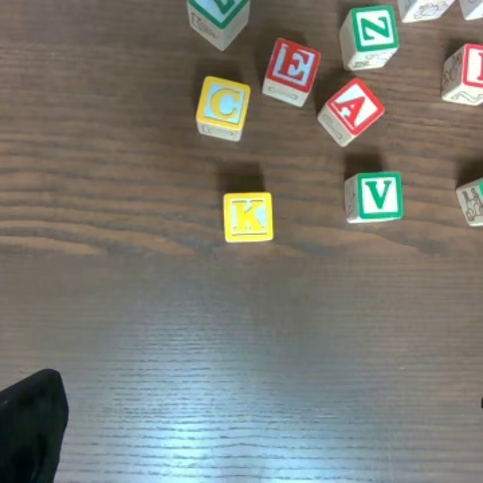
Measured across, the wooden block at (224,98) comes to 3 cm.
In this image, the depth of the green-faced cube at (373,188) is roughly 28 cm.
